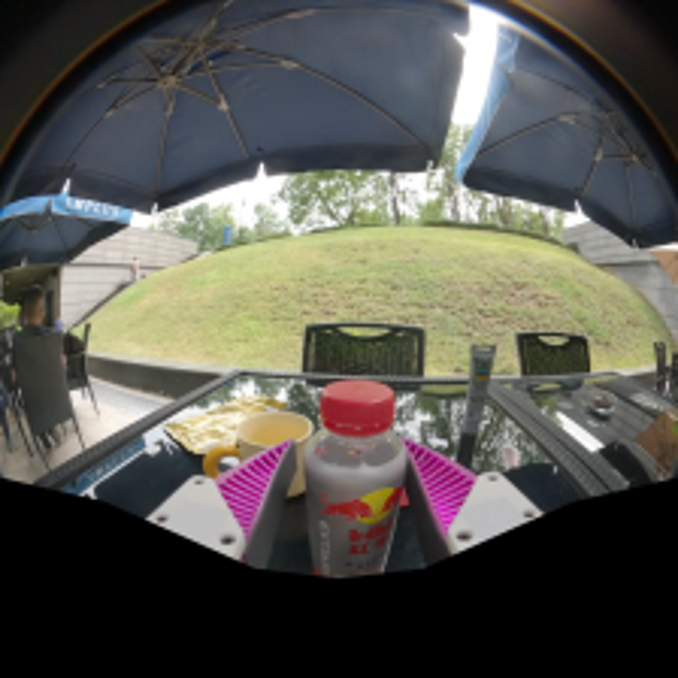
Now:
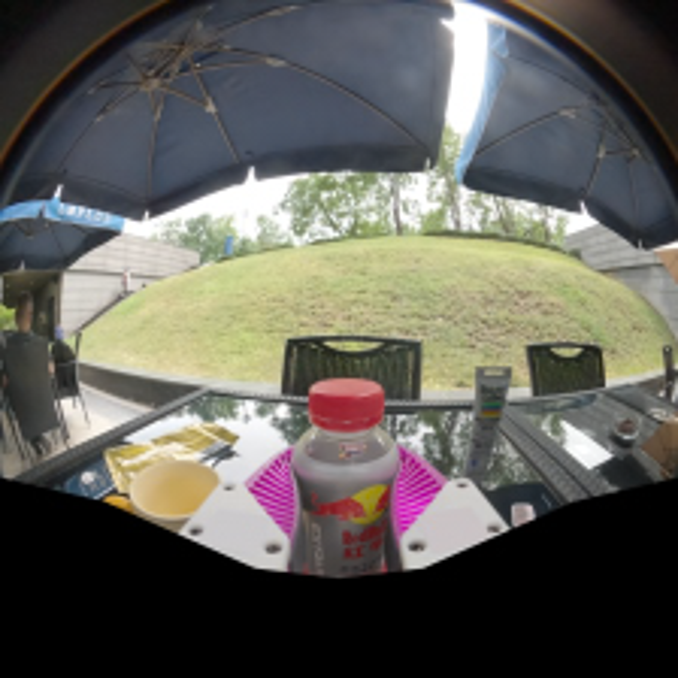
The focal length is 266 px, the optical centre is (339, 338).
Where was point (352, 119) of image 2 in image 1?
[359, 120]
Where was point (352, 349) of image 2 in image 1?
[363, 334]
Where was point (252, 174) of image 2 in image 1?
[262, 170]
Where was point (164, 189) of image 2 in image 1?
[173, 182]
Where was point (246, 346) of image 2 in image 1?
[251, 334]
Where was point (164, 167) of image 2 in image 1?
[173, 162]
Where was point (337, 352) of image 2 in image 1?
[351, 337]
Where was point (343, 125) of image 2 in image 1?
[350, 126]
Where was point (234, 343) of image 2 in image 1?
[239, 331]
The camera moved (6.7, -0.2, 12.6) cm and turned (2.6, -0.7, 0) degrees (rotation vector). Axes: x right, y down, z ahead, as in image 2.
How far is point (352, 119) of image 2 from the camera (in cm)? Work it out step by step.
Same point in image 1: (359, 120)
Lens distortion: too large to triangulate
Depth ~ 120.3 cm
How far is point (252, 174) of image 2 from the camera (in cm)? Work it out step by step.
Same point in image 1: (262, 170)
Lens distortion: too large to triangulate
Depth ~ 159.9 cm
